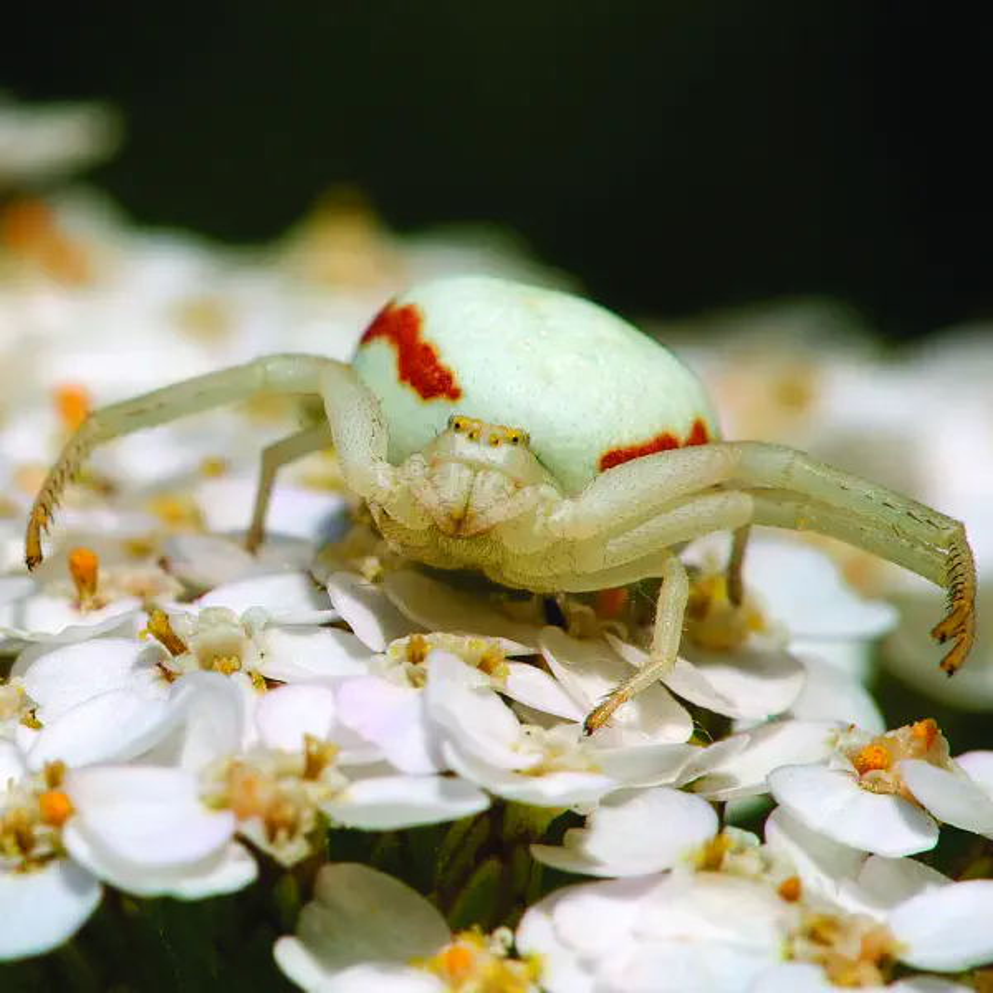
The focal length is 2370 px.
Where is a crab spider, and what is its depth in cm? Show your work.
Location: (548, 457)
Opposite edges: (98, 411), (965, 543)
Size in the image = √((965 − 98)² + (543 − 411)²) = 877 px
Actual size ≈ 2.0 cm
Distance from the camera = focal length × actual size ÷ size in the image = 2370 × 2.0 ÷ 877 = 5.4 cm
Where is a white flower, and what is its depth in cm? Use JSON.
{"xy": [320, 780], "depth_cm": 4.8}
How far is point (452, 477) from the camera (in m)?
0.05
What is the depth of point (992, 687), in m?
0.07
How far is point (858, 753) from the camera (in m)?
0.05
